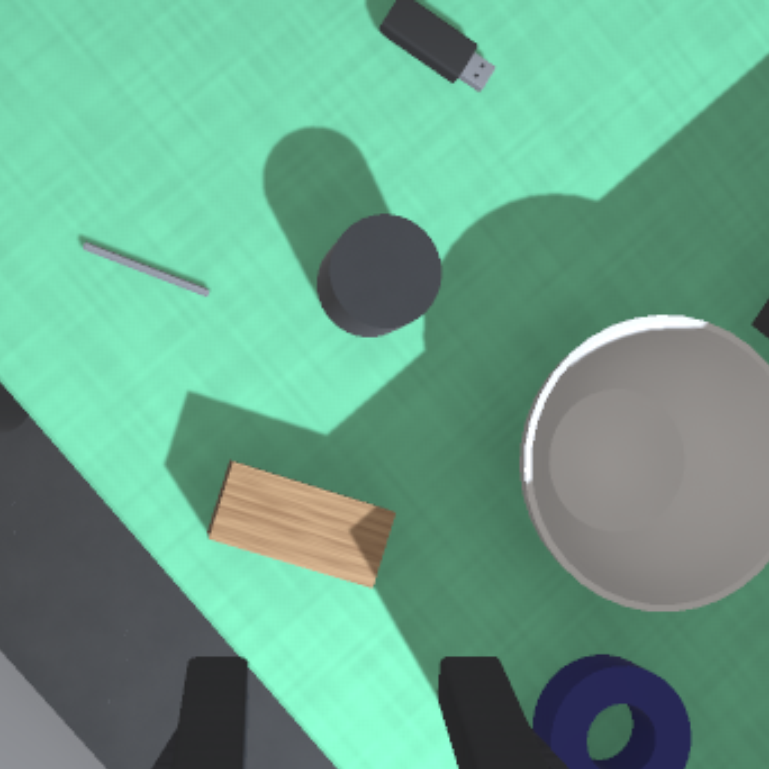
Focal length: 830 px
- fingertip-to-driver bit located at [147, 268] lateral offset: left: 6.3 cm
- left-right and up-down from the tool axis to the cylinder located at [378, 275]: right: 3.4 cm, then up: 2.0 cm
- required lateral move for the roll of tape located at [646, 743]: right
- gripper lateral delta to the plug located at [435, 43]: right: 6.3 cm
